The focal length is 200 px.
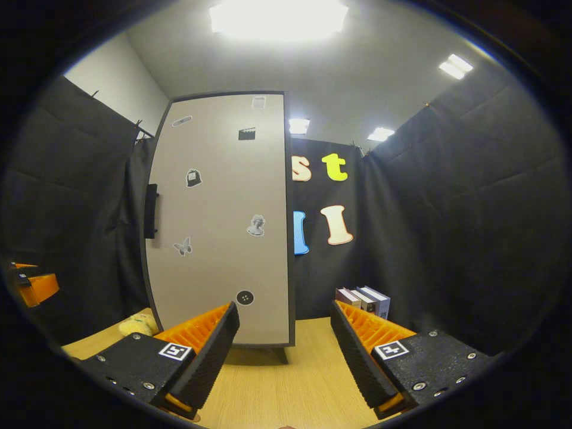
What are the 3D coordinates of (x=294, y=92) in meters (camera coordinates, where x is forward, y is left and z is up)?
(2.163, -0.116, 1.957)

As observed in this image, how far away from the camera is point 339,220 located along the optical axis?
133.6 centimetres

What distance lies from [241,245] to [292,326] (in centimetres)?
28.0

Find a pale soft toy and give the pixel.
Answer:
[137, 325]

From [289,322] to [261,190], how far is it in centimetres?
38.7

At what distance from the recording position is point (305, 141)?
1463 mm

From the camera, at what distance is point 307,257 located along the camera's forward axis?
126.2 centimetres

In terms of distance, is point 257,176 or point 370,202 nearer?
point 257,176

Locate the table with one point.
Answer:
(271, 387)

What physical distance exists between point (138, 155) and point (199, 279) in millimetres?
1535

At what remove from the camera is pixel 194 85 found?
1.99 metres

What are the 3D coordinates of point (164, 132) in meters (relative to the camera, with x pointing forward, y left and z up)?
(0.425, 0.358, 0.277)

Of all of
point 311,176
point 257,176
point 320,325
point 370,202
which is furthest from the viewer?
point 311,176

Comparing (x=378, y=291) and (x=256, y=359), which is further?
(x=378, y=291)

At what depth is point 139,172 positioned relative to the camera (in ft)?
3.80

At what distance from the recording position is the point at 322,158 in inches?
57.21

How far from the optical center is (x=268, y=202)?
442mm

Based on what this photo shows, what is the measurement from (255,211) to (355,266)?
0.99m

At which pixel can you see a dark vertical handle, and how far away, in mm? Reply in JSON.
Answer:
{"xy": [150, 210], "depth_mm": 384}

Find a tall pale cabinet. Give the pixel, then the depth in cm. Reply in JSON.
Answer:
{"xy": [221, 220], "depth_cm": 42.6}

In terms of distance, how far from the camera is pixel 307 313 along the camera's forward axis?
117.0 centimetres
